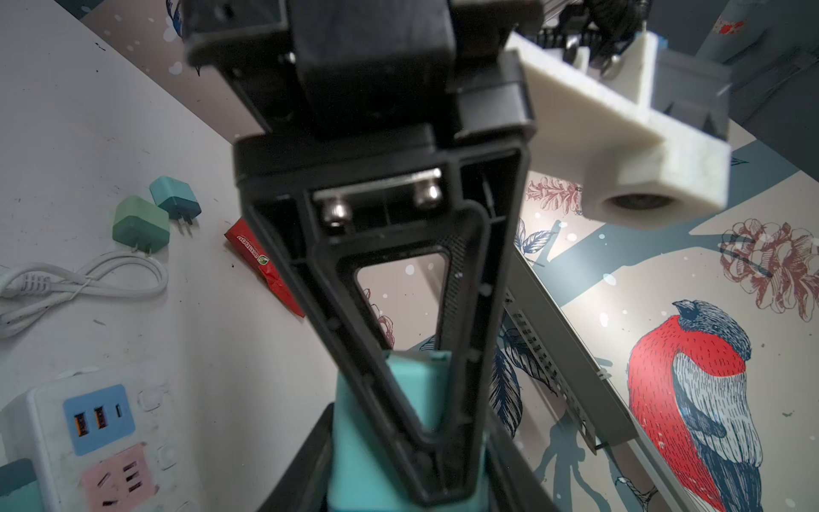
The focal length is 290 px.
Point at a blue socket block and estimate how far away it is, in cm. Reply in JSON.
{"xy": [98, 413], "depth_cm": 19.3}
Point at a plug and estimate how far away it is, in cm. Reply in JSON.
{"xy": [172, 193], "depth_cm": 35.8}
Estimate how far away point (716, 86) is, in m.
0.090
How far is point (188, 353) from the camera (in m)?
0.304
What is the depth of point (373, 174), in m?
0.058
